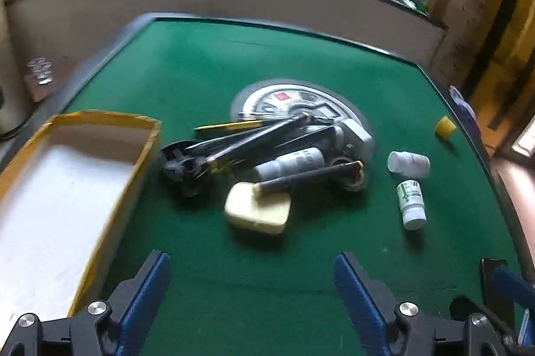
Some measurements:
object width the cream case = 4.5 cm
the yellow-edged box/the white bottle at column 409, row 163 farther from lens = the white bottle
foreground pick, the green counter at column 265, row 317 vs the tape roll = the green counter
